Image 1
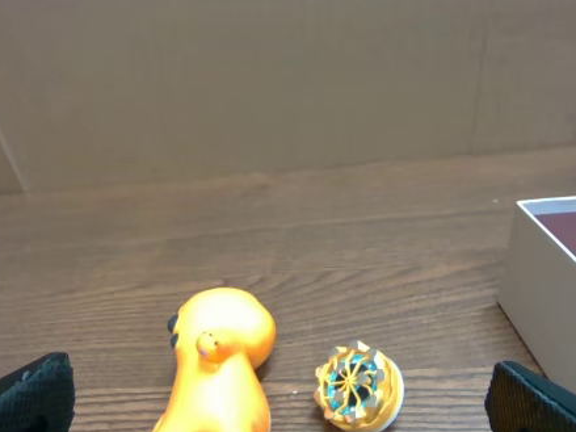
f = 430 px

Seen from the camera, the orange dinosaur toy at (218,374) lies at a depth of 22.3 cm.
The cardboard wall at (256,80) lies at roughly 55.3 cm from the camera.
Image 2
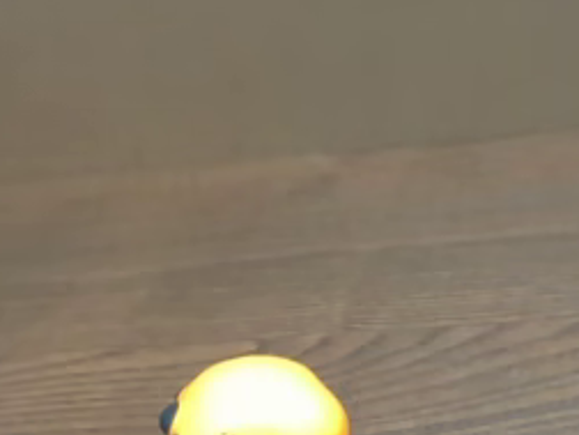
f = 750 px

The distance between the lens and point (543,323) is 37.9 cm.
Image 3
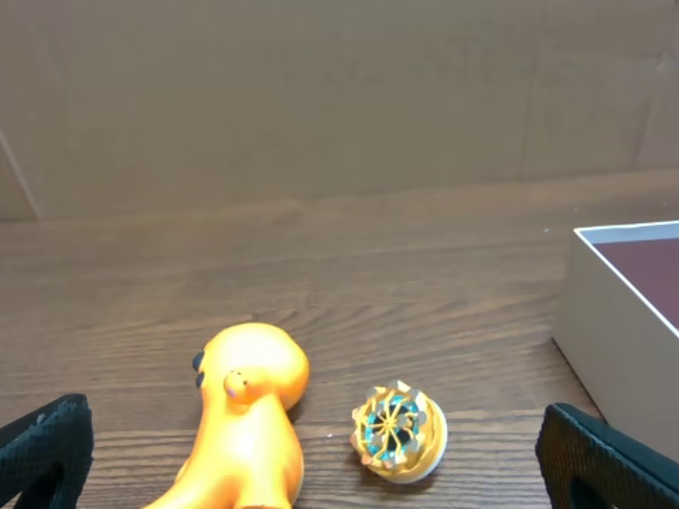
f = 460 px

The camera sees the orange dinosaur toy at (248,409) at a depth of 22.7 cm.
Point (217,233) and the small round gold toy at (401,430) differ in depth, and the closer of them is the small round gold toy at (401,430).
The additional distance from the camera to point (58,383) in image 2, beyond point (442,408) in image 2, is 6.5 cm.
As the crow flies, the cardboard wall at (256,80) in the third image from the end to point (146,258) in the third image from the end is 26.6 cm.
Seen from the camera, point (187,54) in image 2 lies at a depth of 59.0 cm.
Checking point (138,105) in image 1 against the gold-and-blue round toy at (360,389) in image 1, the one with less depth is the gold-and-blue round toy at (360,389) in image 1.
